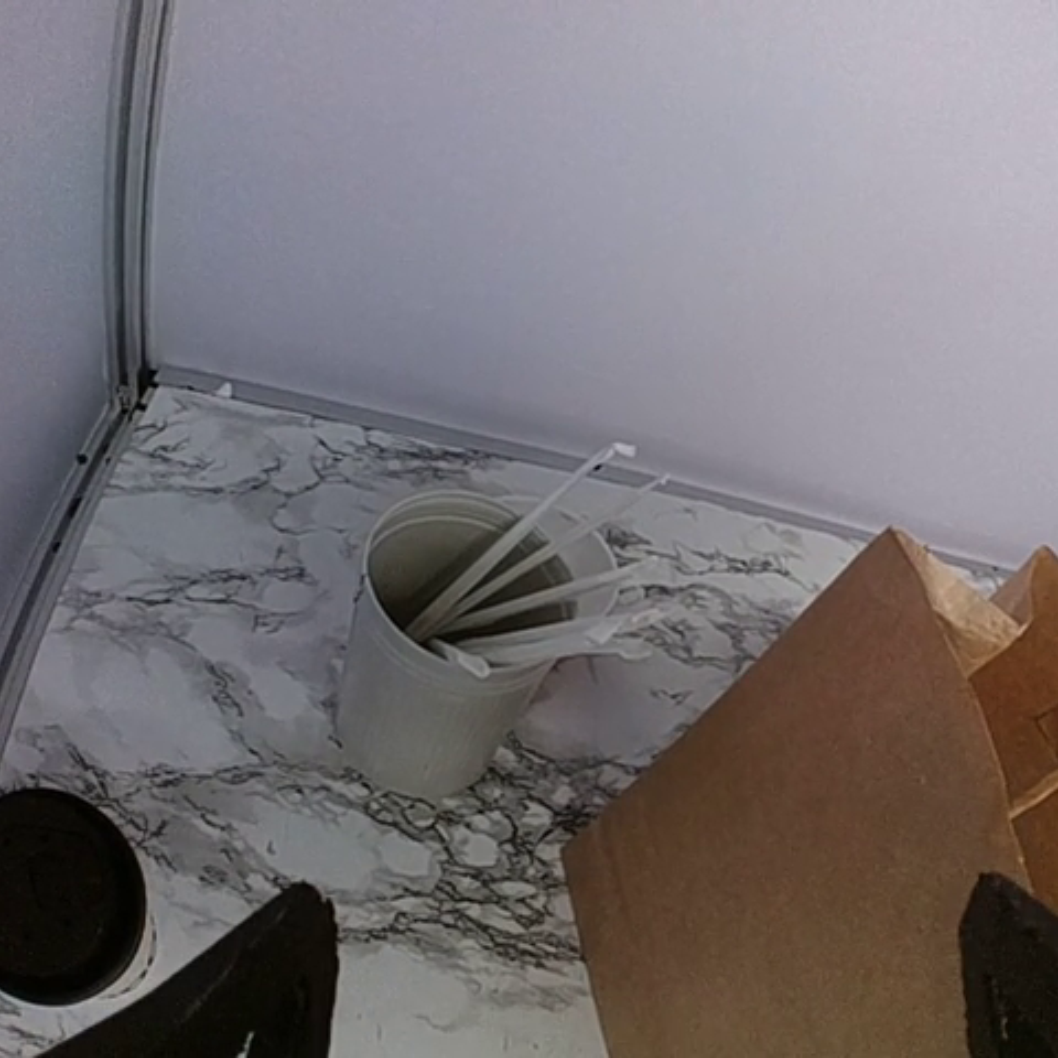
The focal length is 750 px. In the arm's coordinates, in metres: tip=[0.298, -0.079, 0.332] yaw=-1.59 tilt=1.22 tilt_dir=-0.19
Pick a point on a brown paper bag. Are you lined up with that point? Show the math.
Brown paper bag: pixel (770, 891)
Going straight down, the gripper lands at: (392, 1042)
Offset right in the image ≈ 0.104 m
Offset up in the image ≈ 0.050 m
Image right, in the arm's axes = (cos(yaw), sin(yaw)) = (cos(-1.59), sin(-1.59)) = (-0.019, -1.000)
Image up, in the arm's axes = (-sin(yaw), cos(yaw)) = (1.000, -0.019)
Move = offset right × image right + offset up × image up = 0.104 × (-0.019, -1.000) + 0.050 × (1.000, -0.019) = (0.048, -0.105) m
Target = tip + move = (0.298, -0.079) + (0.048, -0.105) = (0.346, -0.184) m
Distance to move = √(0.048² + (-0.105)²) = 0.115 m
Lined up (within 0.02 m)? 0.115 ≥ 0.02, so no
